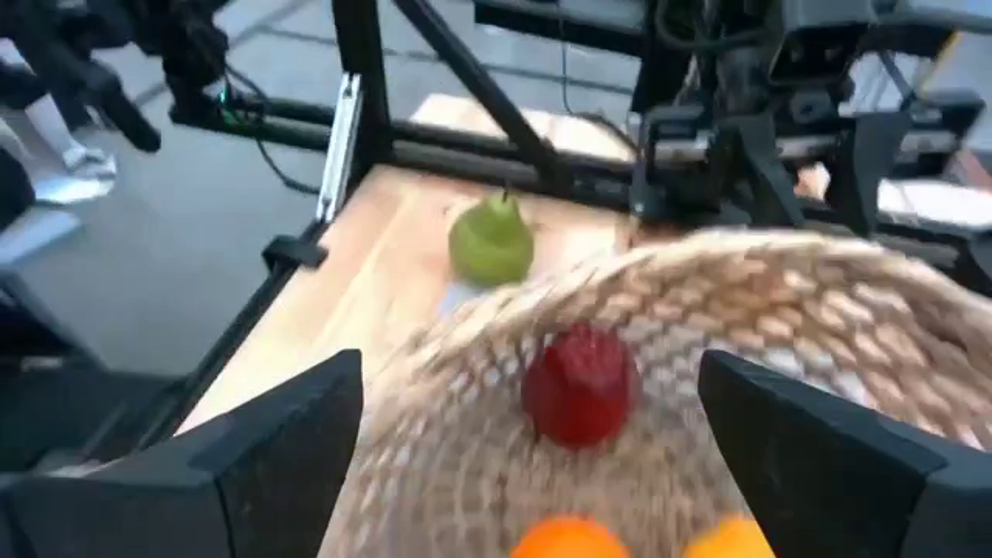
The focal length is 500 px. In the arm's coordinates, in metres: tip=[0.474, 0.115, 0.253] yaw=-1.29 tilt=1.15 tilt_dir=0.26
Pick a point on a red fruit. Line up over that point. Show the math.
Red fruit: pixel (578, 385)
Going straight down, the gripper lands: below the image
Gap right in the image ~ 0.048 m
Gap up in the image ~ 0.108 m
Image right, in the arm's axes = (cos(yaw), sin(yaw)) = (cos(-1.29), sin(-1.29)) = (0.277, -0.961)
Image up, in the arm's axes = (-sin(yaw), cos(yaw)) = (0.961, 0.277)
Move = gap right * image right + gap up * image up = 0.048 * (0.277, -0.961) + 0.108 * (0.961, 0.277) = (0.117, -0.016) m
Target = tip + move = (0.474, 0.115) + (0.117, -0.016) = (0.591, 0.099) m
Distance to move = sqrt(0.117**2 + (-0.016)**2) = 0.118 m
Lined up to begin with (within 0.02 m)? 0.118 >= 0.02, so no
